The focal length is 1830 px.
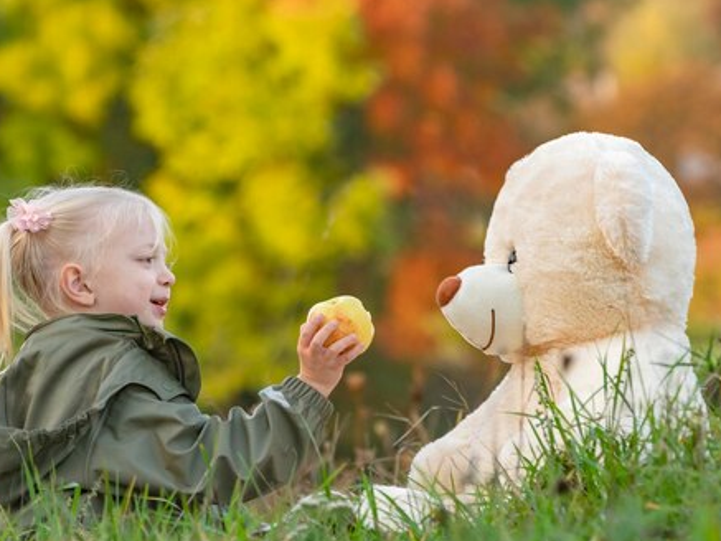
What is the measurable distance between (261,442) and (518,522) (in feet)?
2.45

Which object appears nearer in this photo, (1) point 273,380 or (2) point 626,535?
(2) point 626,535

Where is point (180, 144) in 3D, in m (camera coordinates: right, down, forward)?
(-2.18, -1.53, 22.24)

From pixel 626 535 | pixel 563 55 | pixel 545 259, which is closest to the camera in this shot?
pixel 626 535

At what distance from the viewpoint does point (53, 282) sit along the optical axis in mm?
4487

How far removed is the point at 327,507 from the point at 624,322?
92 cm

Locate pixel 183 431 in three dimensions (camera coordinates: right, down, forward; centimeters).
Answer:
(-39, 36, 406)

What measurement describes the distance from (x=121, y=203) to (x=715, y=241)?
4678 centimetres

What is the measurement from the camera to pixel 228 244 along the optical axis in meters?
21.8

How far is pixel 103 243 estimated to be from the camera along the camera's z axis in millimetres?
4431

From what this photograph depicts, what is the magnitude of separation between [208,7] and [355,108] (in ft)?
12.5

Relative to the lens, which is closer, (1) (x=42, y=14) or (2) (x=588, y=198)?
(2) (x=588, y=198)

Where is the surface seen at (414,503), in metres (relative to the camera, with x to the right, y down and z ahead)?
(0.12, 0.50, 3.93)

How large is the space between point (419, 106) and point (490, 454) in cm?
2004

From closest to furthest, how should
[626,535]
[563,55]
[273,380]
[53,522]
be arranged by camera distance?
[626,535]
[53,522]
[273,380]
[563,55]

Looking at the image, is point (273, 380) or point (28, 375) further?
point (273, 380)

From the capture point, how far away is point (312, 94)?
72.2ft

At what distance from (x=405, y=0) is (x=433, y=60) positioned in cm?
110

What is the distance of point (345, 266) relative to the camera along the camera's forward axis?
24501mm

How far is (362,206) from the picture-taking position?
20790mm

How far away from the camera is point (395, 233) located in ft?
77.1

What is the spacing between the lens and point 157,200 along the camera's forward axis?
876 inches

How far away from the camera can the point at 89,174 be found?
23.0 m
